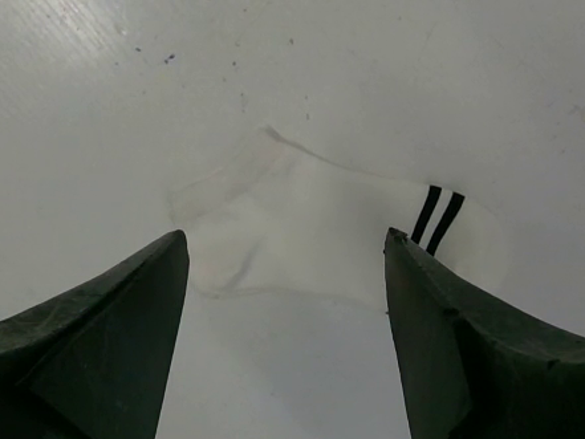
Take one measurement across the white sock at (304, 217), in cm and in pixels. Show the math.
Actual size ≈ 19.0 cm
Edges: (172, 207), (504, 234)
Size in pixels = √((504 − 172)² + (234 − 207)²) = 333 px
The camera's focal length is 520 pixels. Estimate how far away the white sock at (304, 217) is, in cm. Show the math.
Distance from the camera = focal length × actual size / size in pixels = 520 × 19.0 / 333 = 29.7 cm
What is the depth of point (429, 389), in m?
0.10
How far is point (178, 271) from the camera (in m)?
0.14
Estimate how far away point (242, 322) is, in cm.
31.2
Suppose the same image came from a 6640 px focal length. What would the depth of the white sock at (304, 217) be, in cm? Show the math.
Distance from the camera = focal length × actual size / size in pixels = 6640 × 19.0 / 333 = 378.9 cm
